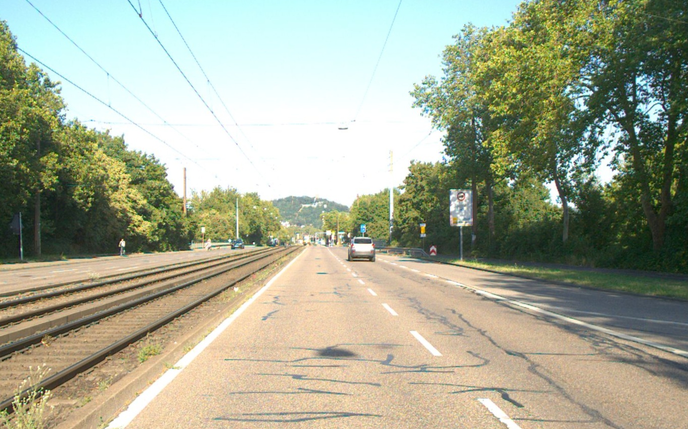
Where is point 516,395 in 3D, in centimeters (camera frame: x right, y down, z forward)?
(174, 175, 820)

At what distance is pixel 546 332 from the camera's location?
14.1 metres

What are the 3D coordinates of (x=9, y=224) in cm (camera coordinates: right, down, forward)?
(-2544, 74, 6190)

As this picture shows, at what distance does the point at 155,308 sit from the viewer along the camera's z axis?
19.9 metres

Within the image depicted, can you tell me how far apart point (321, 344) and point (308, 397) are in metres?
4.14

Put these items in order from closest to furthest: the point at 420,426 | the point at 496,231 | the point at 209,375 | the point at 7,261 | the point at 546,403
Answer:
the point at 420,426, the point at 546,403, the point at 209,375, the point at 7,261, the point at 496,231

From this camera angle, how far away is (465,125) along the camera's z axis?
65.6m

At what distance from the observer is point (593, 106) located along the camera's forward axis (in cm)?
3626

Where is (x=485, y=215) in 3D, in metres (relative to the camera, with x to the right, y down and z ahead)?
(13.78, 0.12, 79.49)

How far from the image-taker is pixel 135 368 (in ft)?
32.4

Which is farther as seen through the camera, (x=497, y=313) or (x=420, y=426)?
(x=497, y=313)

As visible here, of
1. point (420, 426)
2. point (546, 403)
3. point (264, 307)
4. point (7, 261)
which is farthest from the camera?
point (7, 261)

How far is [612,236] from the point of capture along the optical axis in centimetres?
5396

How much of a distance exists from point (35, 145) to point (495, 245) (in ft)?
125

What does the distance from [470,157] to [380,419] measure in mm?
56739

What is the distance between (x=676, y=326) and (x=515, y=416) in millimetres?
9502

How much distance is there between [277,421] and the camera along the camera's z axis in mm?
6947

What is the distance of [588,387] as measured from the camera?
8.72 m

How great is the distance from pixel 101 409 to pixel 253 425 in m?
1.29

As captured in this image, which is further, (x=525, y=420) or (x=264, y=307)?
(x=264, y=307)

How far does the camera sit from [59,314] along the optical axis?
1822 centimetres

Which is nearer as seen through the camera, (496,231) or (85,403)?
(85,403)

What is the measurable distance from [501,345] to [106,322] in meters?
8.30
